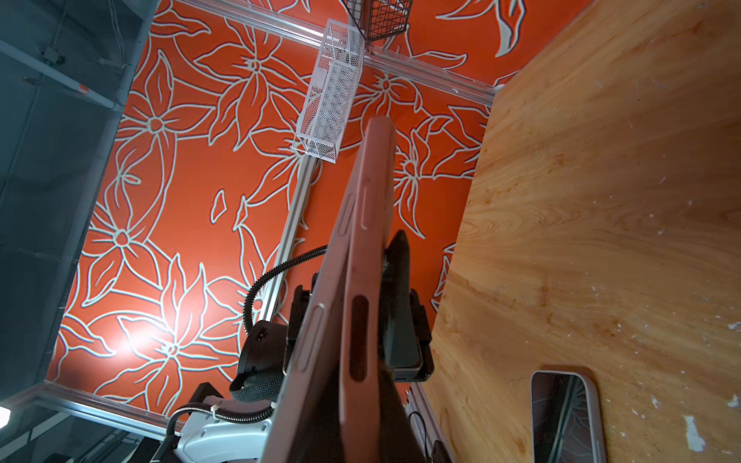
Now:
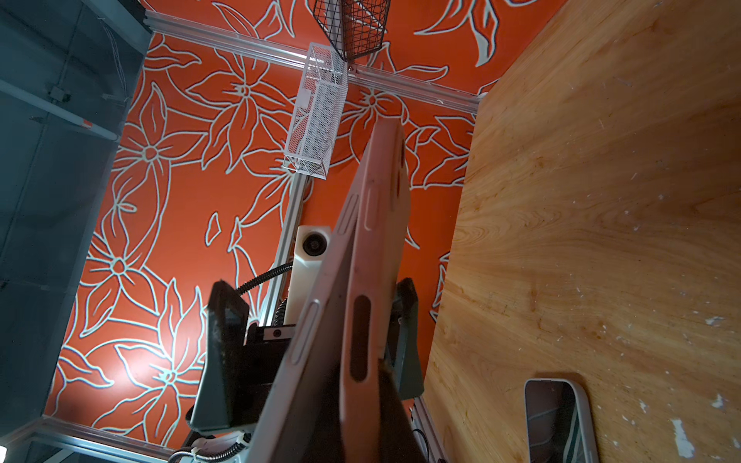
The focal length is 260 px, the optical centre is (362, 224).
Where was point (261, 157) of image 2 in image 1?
[270, 136]
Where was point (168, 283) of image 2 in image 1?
[172, 258]
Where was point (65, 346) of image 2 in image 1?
[67, 315]
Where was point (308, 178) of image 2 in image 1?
[317, 161]
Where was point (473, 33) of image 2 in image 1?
[497, 22]
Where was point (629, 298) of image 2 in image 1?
[647, 299]
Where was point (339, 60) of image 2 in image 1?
[356, 40]
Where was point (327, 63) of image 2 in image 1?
[342, 42]
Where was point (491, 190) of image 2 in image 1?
[504, 184]
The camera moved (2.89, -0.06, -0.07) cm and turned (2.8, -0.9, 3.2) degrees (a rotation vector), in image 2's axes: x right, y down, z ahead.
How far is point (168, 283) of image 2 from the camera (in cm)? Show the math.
In image 1: (172, 258)
Lens distortion: small
Corrected for the turn = (172, 258) rotated by (-2.8, 0.9, -3.2) degrees = (179, 281)
Shift in x = 179 − 168 = 11 px
Pixels from centre = 179 − 362 = -183 px
Depth = (focal length × move right − pixels from centre × move ahead) ÷ shift = (260 × 2.89 − (-183) × (-0.07)) ÷ 11 = (751.4 − 12.81) ÷ 11 = 738.59 ÷ 11 = 67.1 cm
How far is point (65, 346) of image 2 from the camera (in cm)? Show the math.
In image 1: (67, 315)
Lens distortion: small
Corrected for the turn = (67, 315) rotated by (-2.8, 0.9, -3.2) degrees = (76, 344)
Shift in x = 76 − 65 = 11 px
Pixels from centre = 76 − 362 = -286 px
Depth = (focal length × move right − pixels from centre × move ahead) ÷ shift = (260 × 2.89 − (-286) × (-0.07)) ÷ 11 = (751.4 − 20.02) ÷ 11 = 731.38 ÷ 11 = 66.5 cm
